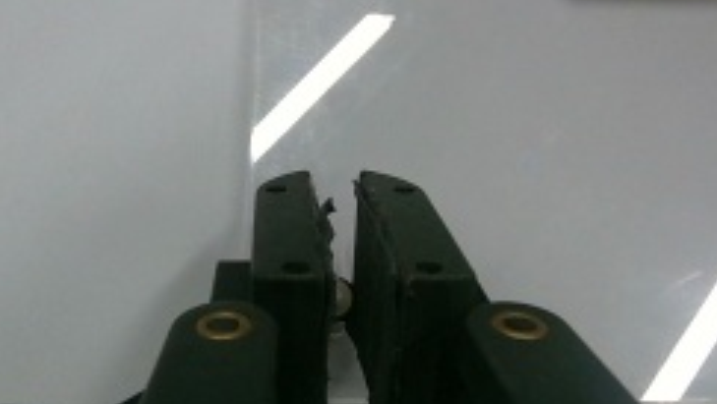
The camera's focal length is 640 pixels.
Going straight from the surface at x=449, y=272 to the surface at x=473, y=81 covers 7 centimeters.
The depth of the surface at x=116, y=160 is 13 centimeters.
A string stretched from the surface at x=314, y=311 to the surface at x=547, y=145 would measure 8 centimeters.
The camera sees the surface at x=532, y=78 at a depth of 15 centimeters.
